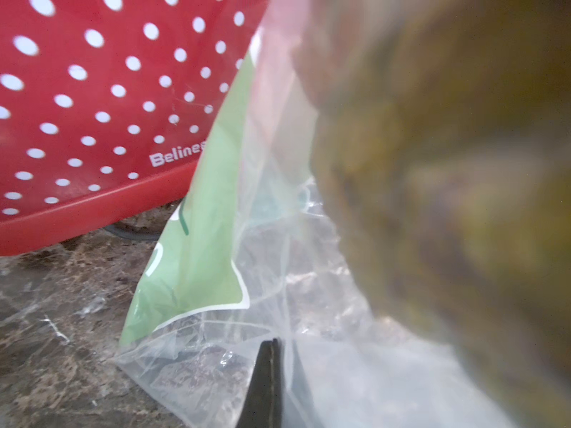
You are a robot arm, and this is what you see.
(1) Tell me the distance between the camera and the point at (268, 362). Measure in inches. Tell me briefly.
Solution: Estimated at 3.0 inches.
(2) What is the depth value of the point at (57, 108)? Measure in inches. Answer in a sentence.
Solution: Its depth is about 4.4 inches.
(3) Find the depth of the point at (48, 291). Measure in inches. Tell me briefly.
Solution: Somewhere near 6.3 inches.
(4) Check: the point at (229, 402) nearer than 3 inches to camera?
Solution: no
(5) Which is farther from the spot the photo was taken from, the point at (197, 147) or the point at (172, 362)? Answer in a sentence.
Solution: I'd go with the point at (197, 147).
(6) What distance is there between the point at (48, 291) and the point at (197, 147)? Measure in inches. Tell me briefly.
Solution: Best guess: 5.5 inches.
